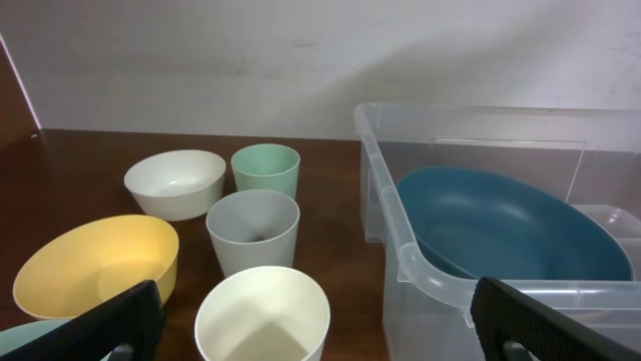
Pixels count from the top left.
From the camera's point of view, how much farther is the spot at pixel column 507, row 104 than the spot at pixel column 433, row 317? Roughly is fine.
Roughly 41 centimetres.
